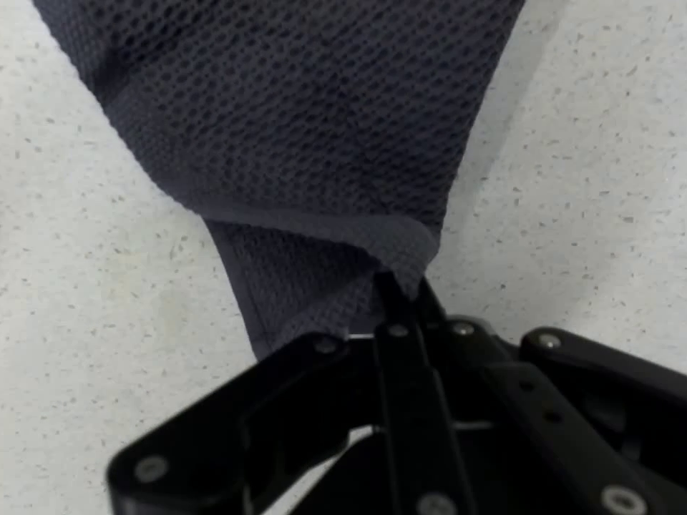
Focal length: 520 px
1. Compute the depth of the surface at column 666, row 199 in camera coordinates.
About 24.5 cm
2. So how far away from us is the surface at column 477, row 258 in this picture?
About 24.8 cm
3. Please determine whether the surface at column 454, row 191 is closer to the camera than the surface at column 605, row 364.
No
4. What's the z-distance of the surface at column 681, row 141 from the camera?
About 23.3 cm
